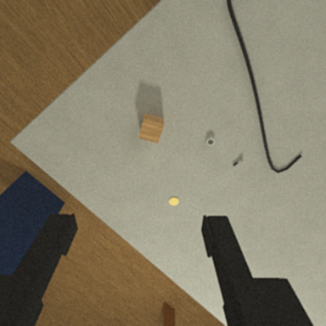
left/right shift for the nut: 11.9 cm to the right
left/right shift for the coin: 5.1 cm to the right
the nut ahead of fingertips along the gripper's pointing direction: 28.1 cm
